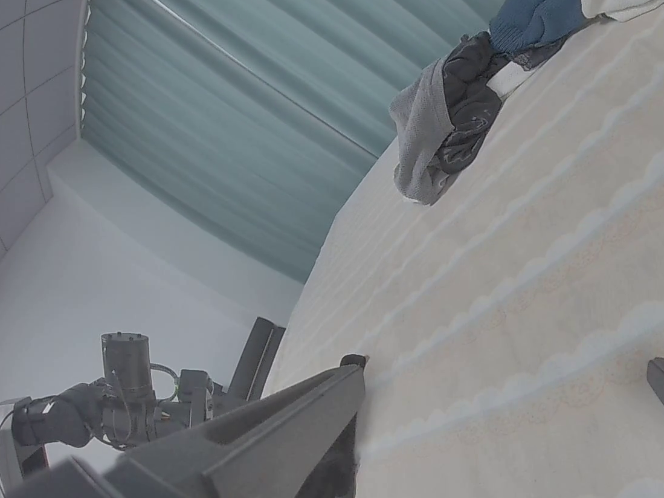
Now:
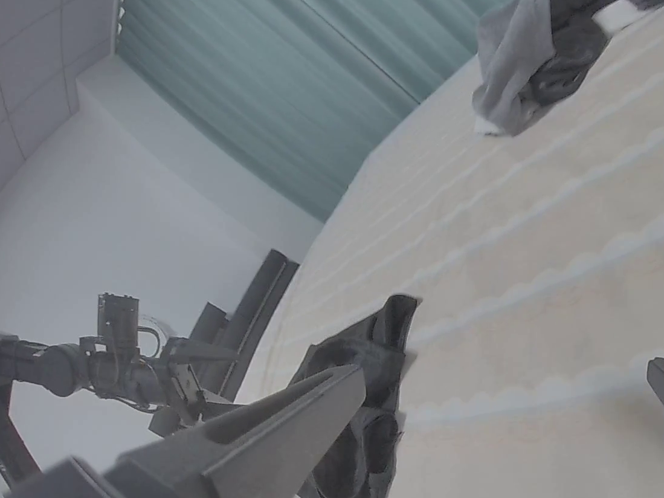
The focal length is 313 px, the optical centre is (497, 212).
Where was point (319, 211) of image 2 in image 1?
[300, 274]
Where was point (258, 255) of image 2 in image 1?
[245, 324]
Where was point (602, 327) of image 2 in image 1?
[464, 371]
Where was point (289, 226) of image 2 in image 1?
[272, 293]
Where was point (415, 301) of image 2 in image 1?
[364, 359]
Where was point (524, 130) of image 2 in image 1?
[438, 199]
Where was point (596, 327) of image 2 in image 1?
[461, 371]
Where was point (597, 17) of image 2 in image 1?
[491, 83]
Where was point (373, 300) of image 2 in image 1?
[337, 359]
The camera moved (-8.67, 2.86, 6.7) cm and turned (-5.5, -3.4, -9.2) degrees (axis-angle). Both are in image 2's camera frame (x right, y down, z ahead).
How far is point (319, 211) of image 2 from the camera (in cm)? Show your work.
Match in image 1: (300, 274)
Lens distortion: too large to triangulate
Depth by eye ≈ 251.7 cm
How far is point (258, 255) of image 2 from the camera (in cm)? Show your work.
Match in image 1: (245, 324)
Lens distortion: too large to triangulate
Depth by eye ≈ 222.4 cm
